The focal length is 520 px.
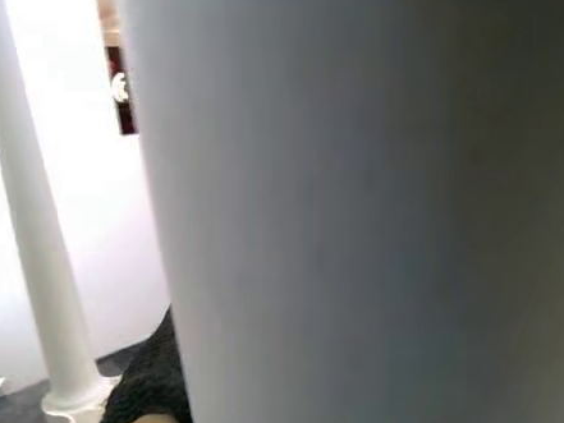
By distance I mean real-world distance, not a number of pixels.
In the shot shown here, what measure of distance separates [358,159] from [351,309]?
0.051 ft

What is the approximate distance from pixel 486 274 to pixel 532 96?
0.057 ft

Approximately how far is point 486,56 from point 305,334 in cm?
3.3

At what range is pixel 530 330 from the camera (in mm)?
52

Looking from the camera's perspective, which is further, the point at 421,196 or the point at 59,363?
the point at 59,363

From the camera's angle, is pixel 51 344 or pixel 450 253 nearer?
pixel 450 253

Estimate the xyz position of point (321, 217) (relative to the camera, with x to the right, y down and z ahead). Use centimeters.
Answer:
(0.4, 0.1, 5.2)

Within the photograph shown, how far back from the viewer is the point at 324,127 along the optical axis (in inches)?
1.99

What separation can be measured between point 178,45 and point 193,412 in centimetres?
4.4

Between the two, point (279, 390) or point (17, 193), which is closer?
point (279, 390)

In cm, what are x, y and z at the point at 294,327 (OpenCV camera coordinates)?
(0.1, 1.3, 5.5)

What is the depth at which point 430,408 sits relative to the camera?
0.182 ft

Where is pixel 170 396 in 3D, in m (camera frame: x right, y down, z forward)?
(-0.015, 0.025, 0.068)

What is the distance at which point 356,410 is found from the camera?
57 millimetres

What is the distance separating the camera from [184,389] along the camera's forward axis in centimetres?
6.9

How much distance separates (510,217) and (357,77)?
0.066 ft

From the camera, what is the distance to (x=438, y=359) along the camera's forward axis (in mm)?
53

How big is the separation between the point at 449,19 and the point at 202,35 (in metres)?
0.02

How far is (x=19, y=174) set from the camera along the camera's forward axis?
381mm

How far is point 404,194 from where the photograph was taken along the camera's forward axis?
0.05m

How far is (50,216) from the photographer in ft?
1.30
